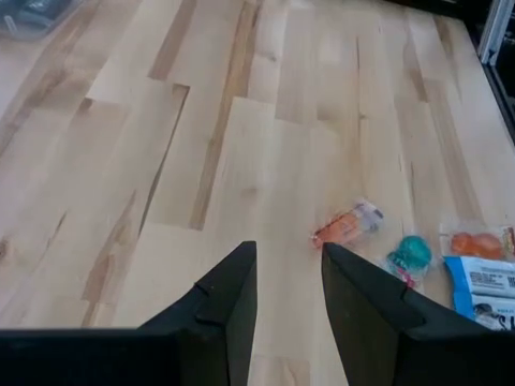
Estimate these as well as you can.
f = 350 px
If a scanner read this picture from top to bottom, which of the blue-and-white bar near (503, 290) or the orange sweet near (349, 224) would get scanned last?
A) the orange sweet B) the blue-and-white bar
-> B
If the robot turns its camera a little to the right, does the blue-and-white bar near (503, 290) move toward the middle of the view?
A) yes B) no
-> A
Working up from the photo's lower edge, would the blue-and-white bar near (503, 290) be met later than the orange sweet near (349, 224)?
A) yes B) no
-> B
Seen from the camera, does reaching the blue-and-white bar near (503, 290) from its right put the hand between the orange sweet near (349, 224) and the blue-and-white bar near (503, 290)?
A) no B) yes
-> A
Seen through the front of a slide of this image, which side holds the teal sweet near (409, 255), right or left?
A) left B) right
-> B
